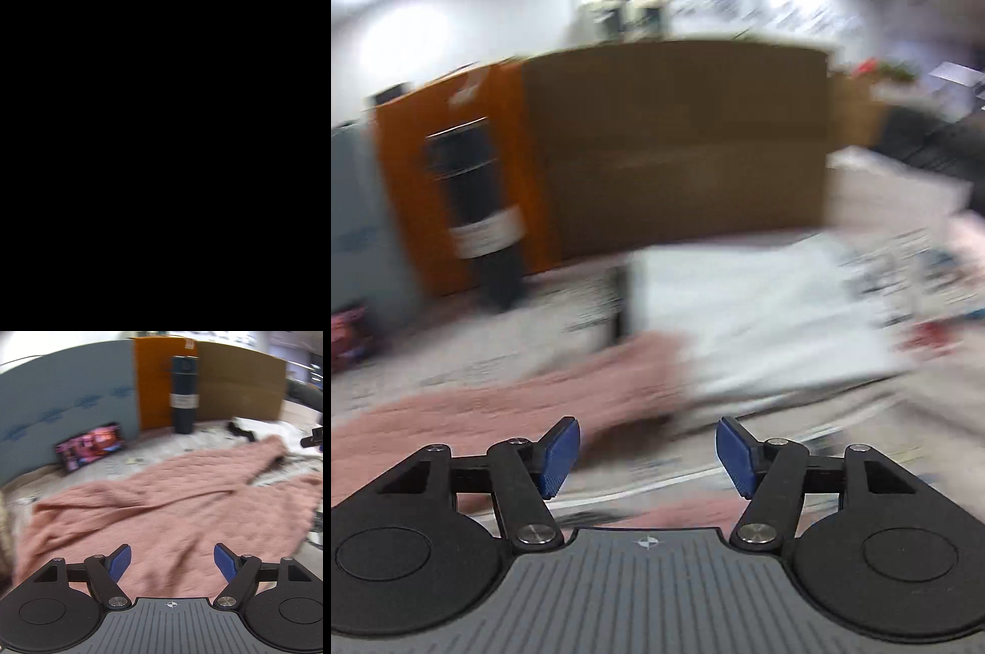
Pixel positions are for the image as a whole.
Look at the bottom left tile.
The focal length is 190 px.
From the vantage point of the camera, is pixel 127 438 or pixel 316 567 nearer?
pixel 316 567

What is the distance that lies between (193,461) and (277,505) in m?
0.173

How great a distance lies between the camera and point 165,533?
0.753 ft

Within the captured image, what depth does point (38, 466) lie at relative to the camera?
354mm

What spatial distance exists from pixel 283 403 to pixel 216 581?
2.539 feet

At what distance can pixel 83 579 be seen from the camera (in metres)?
0.084

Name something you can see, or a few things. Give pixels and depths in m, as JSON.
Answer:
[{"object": "pink knitted sweater", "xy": [163, 500], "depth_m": 0.277}, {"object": "dark cylindrical flask", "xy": [184, 395], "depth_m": 0.430}, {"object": "brown cardboard panel", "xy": [242, 381], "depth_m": 0.511}, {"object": "orange box", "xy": [155, 381], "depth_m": 0.455}]

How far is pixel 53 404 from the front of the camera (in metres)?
0.310

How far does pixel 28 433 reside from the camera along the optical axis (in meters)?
0.302

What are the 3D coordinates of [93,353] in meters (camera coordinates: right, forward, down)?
(-0.151, 0.299, -0.301)

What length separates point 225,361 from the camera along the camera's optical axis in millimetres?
460

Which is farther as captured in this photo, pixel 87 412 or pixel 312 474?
pixel 87 412

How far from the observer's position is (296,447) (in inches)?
15.31

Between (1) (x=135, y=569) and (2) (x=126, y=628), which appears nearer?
(2) (x=126, y=628)

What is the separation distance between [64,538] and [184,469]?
228mm

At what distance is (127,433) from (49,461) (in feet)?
0.702

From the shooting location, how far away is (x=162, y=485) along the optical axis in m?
0.305

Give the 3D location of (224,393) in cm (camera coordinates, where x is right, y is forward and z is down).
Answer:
(20.7, 53.6, -33.8)
